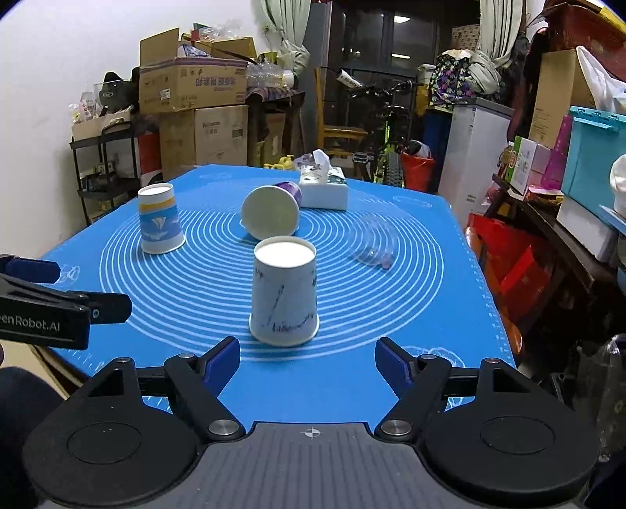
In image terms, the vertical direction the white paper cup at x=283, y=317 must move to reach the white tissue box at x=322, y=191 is up.
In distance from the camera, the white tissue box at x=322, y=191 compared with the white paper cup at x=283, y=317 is farther.
